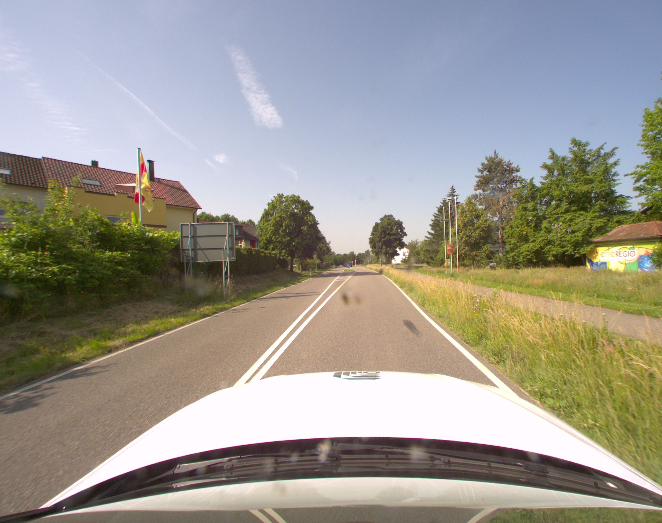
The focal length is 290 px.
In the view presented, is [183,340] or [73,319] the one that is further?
[73,319]

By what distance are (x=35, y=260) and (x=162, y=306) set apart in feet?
11.8

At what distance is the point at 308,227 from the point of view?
3655 cm

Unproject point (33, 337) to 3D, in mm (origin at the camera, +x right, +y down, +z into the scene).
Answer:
(-6281, 1604, 6627)

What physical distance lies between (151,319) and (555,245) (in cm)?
2968

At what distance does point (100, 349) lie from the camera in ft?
19.4

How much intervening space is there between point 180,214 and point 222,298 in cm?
2209

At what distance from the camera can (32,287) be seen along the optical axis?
7.46 m

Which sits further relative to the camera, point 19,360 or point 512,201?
point 512,201

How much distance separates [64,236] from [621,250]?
104 feet

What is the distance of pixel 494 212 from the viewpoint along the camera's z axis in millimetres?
37376

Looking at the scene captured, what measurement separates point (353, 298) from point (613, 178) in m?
26.1

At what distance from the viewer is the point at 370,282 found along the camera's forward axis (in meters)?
22.8

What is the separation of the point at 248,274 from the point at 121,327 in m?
15.6

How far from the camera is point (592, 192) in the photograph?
855 inches

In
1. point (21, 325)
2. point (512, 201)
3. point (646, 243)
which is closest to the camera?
point (21, 325)

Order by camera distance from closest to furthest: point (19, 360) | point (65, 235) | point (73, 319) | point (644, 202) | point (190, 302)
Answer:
point (19, 360) → point (73, 319) → point (65, 235) → point (190, 302) → point (644, 202)

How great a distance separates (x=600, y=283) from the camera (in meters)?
10.1

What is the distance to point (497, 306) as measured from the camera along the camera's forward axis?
5.47m

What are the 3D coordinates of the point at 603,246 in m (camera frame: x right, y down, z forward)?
(21.82, -1.19, 21.23)

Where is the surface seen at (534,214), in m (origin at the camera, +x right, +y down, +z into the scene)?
(18.65, -4.24, 24.81)

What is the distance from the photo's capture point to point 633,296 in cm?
805

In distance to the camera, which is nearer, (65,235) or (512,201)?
(65,235)
